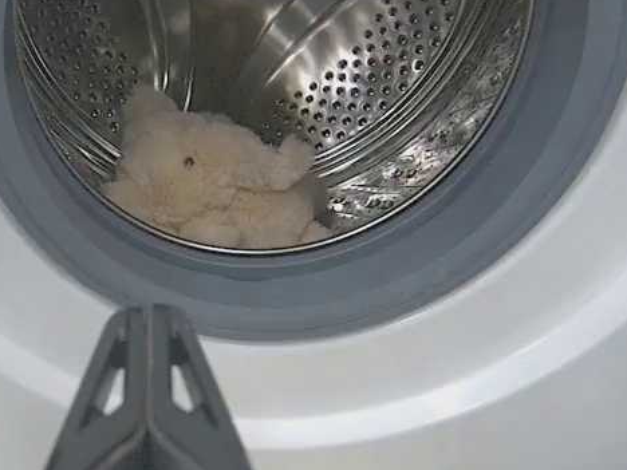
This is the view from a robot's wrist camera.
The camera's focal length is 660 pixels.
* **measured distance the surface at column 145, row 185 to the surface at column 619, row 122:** 34cm
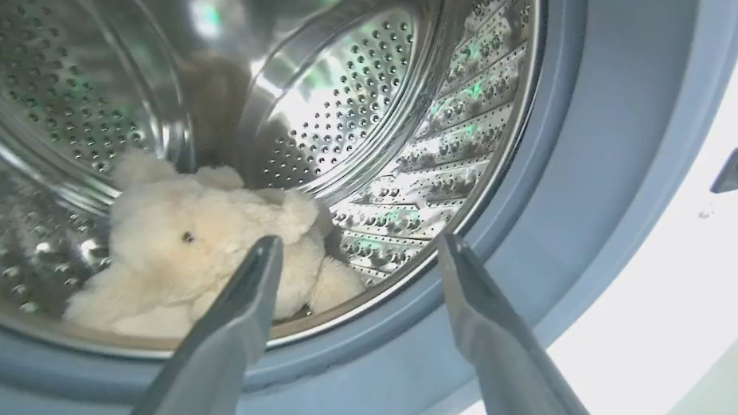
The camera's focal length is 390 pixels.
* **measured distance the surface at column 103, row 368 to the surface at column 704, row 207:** 30cm
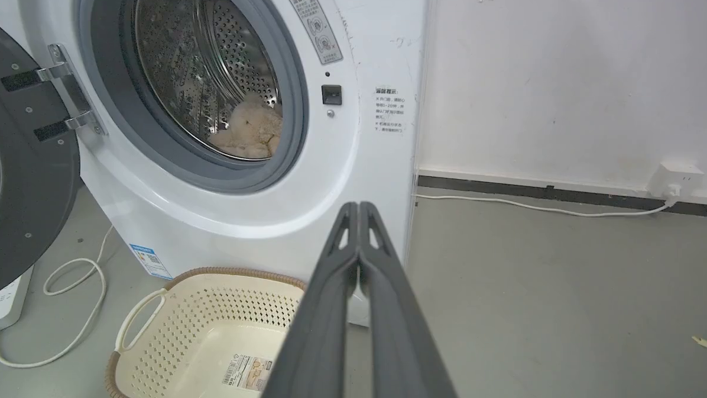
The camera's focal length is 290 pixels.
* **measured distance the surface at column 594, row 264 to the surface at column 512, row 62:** 54cm
